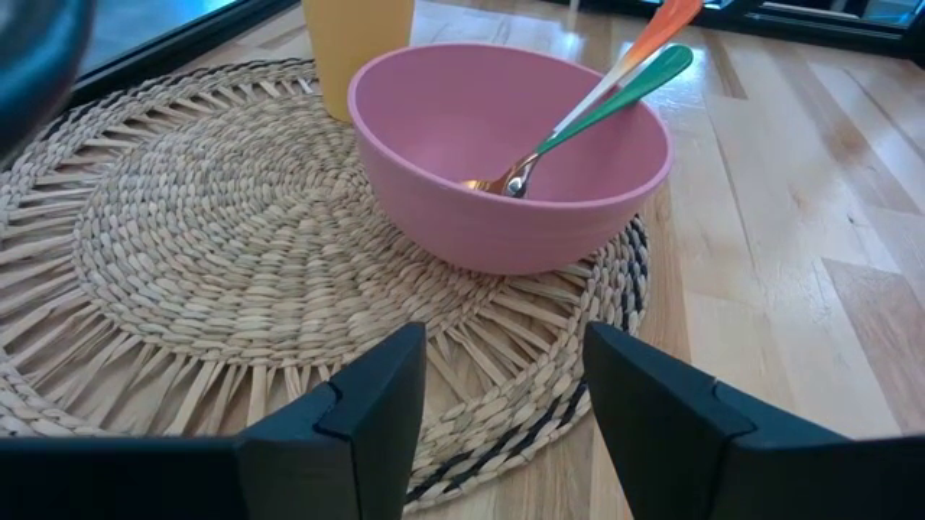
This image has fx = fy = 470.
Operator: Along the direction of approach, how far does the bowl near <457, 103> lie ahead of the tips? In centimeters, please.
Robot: Something like 19.3 centimeters.
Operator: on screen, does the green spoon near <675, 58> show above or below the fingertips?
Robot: In the photo, the green spoon near <675, 58> is above the fingertips.
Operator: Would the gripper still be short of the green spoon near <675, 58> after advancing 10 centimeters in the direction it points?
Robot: Yes
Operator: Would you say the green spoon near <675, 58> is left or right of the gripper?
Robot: Confirmed: right.
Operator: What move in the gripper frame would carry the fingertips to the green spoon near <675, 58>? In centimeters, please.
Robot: It's 9.5 centimeters right, 7.3 centimeters up and 16.0 centimeters forward.
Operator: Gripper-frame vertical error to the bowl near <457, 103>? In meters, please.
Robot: For the arm to point straight at the bowl near <457, 103>, its up/down shift in the tool frame is 0.051 meters up.
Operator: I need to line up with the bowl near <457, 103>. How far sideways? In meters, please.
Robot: Just about 0.016 meters left.
